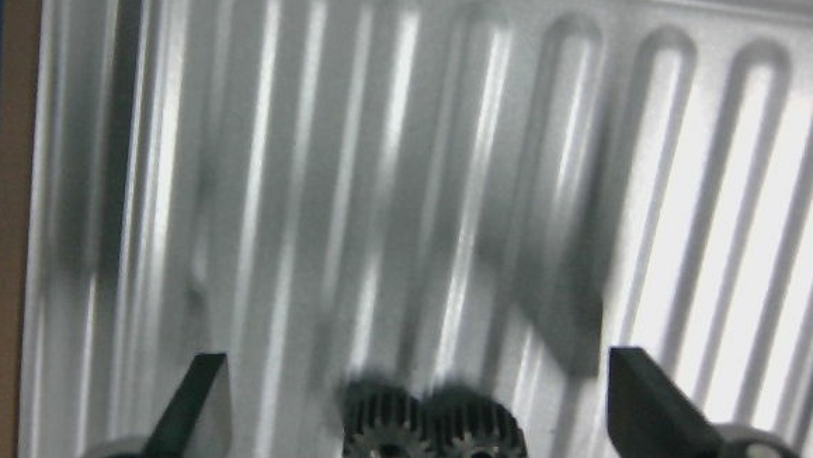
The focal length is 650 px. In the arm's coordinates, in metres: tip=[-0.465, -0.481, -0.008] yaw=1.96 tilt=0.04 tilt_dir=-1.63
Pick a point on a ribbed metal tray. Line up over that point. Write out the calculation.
Ribbed metal tray: at (424, 118)
Spot straight below the gripper: (414, 367)
Gap right in the image ≈ 0.004 m
Gap up in the image ≈ 0.062 m
Image right, in the arm's axes = (cos(yaw), sin(yaw)) = (cos(1.96), sin(1.96)) = (-0.379, 0.925)
Image up, in the arm's axes = (-sin(yaw), cos(yaw)) = (-0.925, -0.379)
Move = gap right × image right + gap up × image up = 0.004 × (-0.379, 0.925) + 0.062 × (-0.925, -0.379) = (-0.059, -0.020) m
Goal = tip + move = (-0.465, -0.481) + (-0.059, -0.020) = (-0.524, -0.501) m
Distance to move = √((-0.059)² + (-0.020)²) = 0.062 m
Already lined up (within 0.02 m)? 0.062 ≥ 0.02, so no
